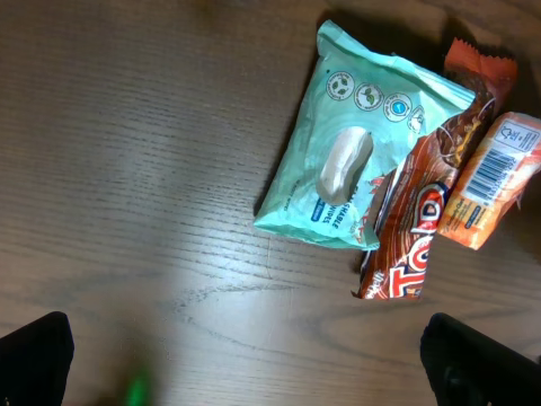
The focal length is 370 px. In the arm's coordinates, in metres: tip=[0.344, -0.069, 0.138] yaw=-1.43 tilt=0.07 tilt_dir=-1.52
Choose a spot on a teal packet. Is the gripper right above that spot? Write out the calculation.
Teal packet: pixel (380, 102)
Going straight down, the gripper lands at: (229, 151)
Offset right in the picture ≈ 0.073 m
Offset up in the picture ≈ 0.038 m
Picture right, in the arm's axes = (cos(yaw), sin(yaw)) = (cos(-1.43), sin(-1.43)) = (0.140, -0.990)
Picture up, in the arm's axes = (-sin(yaw), cos(yaw)) = (0.990, 0.140)
Move = offset right · picture right + offset up · picture up = 0.073 · (0.140, -0.990) + 0.038 · (0.990, 0.140) = (0.048, -0.067) m
Target = tip + move = (0.344, -0.069) + (0.048, -0.067) = (0.392, -0.136) m
Distance to move = √(0.048² + (-0.067)²) = 0.082 m
Lined up (within 0.02 m)? 0.082 ≥ 0.02, so no
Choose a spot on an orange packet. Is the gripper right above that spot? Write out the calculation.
Orange packet: pixel (517, 144)
Going straight down, the gripper lands at: (229, 151)
Offset right in the picture ≈ 0.157 m
Offset up in the picture ≈ 0.014 m
Picture right, in the arm's axes = (cos(yaw), sin(yaw)) = (cos(-1.43), sin(-1.43)) = (0.140, -0.990)
Picture up, in the arm's axes = (-sin(yaw), cos(yaw)) = (0.990, 0.140)
Move = offset right · picture right + offset up · picture up = 0.157 · (0.140, -0.990) + 0.014 · (0.990, 0.140) = (0.036, -0.153) m
Target = tip + move = (0.344, -0.069) + (0.036, -0.153) = (0.380, -0.222) m
Distance to move = √(0.036² + (-0.153)²) = 0.157 m
Lined up (within 0.02 m)? 0.157 ≥ 0.02, so no
